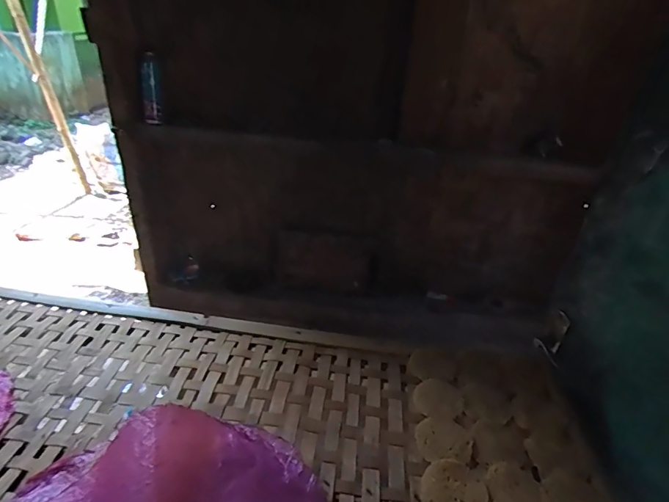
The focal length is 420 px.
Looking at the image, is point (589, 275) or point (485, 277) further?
point (485, 277)

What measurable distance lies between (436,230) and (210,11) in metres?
0.689

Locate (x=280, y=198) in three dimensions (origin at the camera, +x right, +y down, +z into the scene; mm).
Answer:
(-136, -133, 1054)

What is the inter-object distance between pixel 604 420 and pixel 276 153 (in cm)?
84.3

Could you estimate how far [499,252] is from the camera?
1.017m

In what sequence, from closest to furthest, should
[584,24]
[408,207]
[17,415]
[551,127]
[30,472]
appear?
[30,472], [17,415], [584,24], [551,127], [408,207]

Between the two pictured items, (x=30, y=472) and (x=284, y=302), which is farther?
(x=284, y=302)

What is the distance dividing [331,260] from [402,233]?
0.623 feet

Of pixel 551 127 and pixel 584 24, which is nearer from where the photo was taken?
pixel 584 24

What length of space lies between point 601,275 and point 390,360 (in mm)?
356

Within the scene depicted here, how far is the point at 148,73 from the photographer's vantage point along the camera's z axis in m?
0.817

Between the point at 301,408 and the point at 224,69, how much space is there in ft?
2.409

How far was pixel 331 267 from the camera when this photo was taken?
104.4 cm

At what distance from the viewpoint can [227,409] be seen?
2.073 feet

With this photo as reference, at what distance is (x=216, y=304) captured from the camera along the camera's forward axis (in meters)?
1.049

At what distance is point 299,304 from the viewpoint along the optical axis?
1.044 meters

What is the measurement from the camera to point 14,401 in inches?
23.69

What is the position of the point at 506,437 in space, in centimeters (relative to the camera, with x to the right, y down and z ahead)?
(25.0, 27.0, 60.6)

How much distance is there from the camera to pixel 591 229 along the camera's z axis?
0.643m

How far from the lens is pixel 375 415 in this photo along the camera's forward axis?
0.633 m

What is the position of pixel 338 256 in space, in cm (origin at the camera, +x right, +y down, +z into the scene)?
(1.0, 1.4, 104.0)

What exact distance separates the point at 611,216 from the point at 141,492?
0.688 meters

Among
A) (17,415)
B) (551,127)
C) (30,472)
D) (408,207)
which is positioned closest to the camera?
(30,472)
